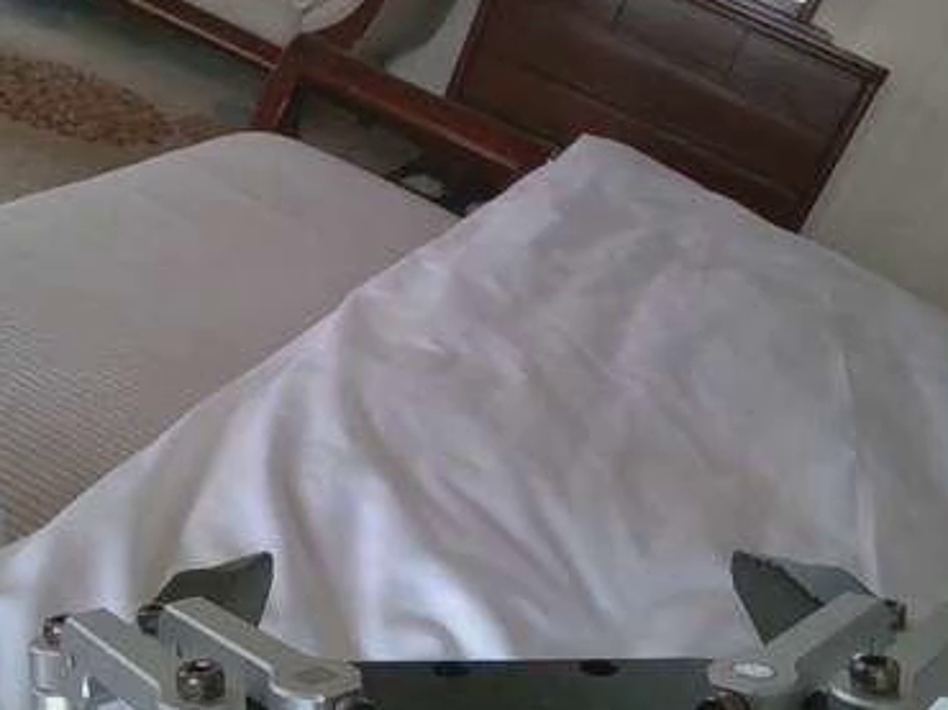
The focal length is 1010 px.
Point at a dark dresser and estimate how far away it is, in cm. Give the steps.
Location: (595, 39)
Opposite edges: (483, 2), (841, 149)
Size in pixels = sqrt((841 - 483)^2 + (149 - 2)^2) = 387 px
True size: about 113.7 cm
Depth = focal length * true size / size in pixels = 1010 * 113.7 / 387 = 296.7 cm
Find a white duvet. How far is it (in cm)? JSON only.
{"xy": [613, 385], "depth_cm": 81.0}
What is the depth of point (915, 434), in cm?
96.2
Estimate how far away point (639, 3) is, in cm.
292.4
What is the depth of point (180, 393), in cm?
87.7
